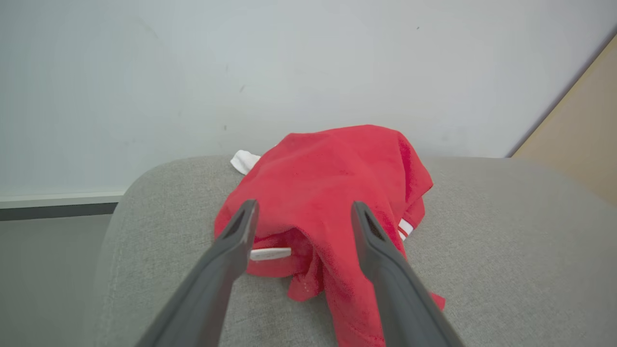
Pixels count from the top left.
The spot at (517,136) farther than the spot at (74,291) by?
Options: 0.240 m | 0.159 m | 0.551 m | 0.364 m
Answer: 0.364 m
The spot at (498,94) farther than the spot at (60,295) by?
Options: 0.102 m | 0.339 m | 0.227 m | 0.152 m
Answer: 0.227 m
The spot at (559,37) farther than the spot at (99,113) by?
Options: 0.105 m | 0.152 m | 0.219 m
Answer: 0.152 m
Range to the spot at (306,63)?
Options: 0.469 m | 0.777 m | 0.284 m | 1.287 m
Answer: 0.469 m
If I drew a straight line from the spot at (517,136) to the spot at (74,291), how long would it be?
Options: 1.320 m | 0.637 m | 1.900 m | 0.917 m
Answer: 1.320 m
